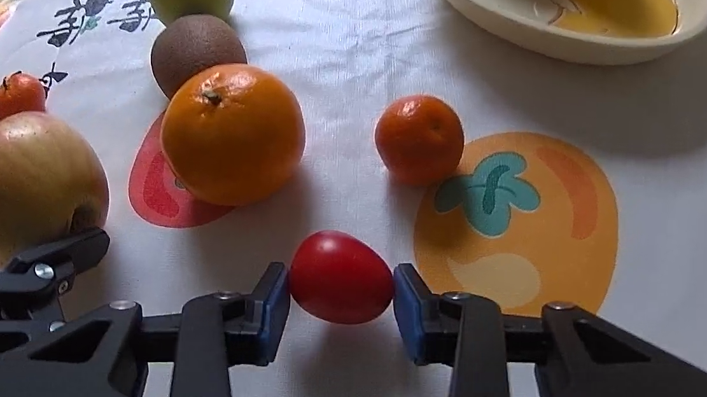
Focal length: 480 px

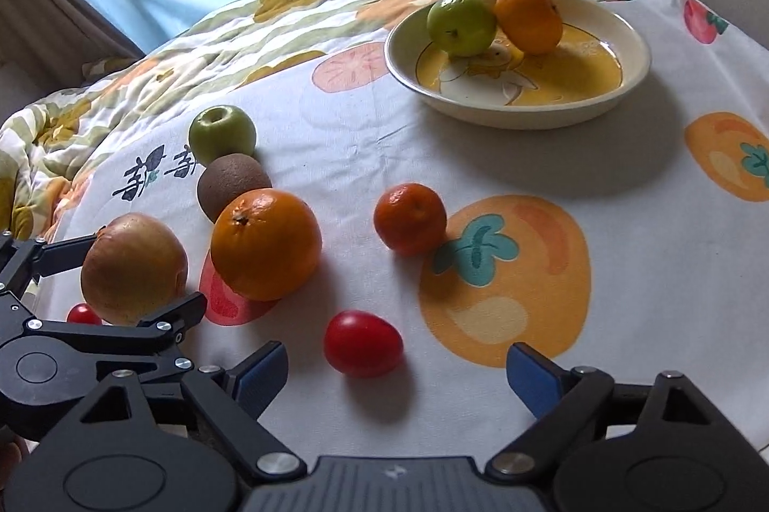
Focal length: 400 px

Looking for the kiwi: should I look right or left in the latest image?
left
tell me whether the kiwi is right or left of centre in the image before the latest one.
left
